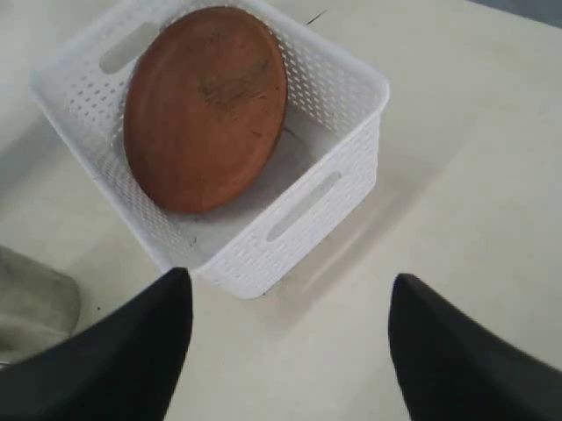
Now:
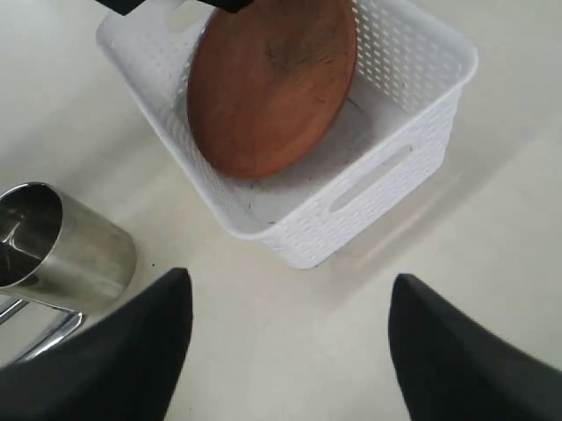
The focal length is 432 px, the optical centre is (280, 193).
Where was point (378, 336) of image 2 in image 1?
[325, 358]
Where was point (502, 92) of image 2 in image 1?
[424, 115]
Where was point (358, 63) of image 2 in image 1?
[291, 95]
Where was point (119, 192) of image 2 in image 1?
[62, 236]
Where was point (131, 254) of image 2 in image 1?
[75, 300]
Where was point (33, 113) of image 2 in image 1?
out of view
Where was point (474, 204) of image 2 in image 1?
[406, 222]
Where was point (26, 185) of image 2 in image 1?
out of view
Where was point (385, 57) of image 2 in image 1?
[314, 89]
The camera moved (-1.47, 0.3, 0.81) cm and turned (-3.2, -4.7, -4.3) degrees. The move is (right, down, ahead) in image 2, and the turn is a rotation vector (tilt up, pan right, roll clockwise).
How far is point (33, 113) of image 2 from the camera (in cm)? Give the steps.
Match in image 1: out of view, so can't triangulate
Depth ≈ 42.4 cm
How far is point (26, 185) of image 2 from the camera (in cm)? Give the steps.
Match in image 1: out of view, so can't triangulate
Depth ≈ 26.0 cm
